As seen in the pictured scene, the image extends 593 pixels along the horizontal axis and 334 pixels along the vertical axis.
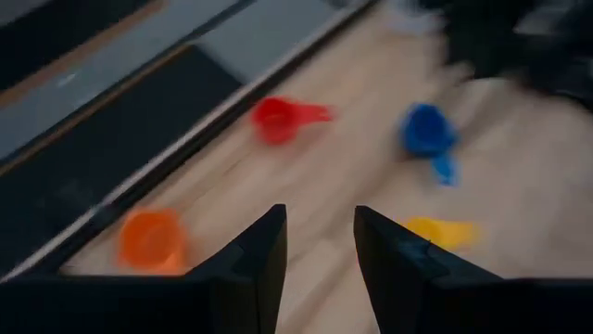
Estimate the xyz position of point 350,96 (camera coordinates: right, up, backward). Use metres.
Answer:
(0.099, 0.138, -0.568)

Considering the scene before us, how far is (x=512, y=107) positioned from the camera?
576 mm

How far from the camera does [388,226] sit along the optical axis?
0.286 ft

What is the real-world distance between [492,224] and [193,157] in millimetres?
511

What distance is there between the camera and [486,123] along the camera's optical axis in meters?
0.560

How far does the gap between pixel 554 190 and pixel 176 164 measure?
0.650m

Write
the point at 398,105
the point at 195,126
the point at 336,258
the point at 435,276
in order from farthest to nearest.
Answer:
the point at 398,105 > the point at 195,126 > the point at 336,258 > the point at 435,276

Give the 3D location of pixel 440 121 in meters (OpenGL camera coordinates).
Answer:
(0.246, 0.084, -0.516)

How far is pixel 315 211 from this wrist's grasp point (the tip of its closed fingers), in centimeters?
38.0

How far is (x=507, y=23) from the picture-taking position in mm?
280

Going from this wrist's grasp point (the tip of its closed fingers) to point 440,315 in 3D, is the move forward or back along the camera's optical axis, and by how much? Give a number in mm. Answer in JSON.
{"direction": "back", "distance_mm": 52}

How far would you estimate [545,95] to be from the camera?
0.590 metres

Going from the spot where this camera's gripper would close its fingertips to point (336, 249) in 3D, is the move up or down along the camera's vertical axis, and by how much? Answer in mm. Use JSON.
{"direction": "down", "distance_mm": 103}

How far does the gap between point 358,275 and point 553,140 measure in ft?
1.479

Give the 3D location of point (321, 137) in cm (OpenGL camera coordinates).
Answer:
(4.2, 5.7, -53.5)

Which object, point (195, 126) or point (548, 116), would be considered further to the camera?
point (548, 116)

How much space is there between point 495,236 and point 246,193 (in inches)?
16.19

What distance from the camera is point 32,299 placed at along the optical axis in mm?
35

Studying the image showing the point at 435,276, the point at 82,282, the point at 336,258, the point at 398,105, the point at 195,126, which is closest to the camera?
the point at 82,282

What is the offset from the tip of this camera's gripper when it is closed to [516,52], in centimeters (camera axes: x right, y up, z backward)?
(21.3, 13.9, -19.4)

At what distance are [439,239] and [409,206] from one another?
0.071 metres

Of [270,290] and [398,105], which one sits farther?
[398,105]

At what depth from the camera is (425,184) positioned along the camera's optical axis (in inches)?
20.09

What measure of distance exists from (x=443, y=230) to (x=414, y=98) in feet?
0.852

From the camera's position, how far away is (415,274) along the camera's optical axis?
6.5 cm

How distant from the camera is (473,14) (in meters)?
0.301

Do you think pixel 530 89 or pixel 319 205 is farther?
pixel 530 89
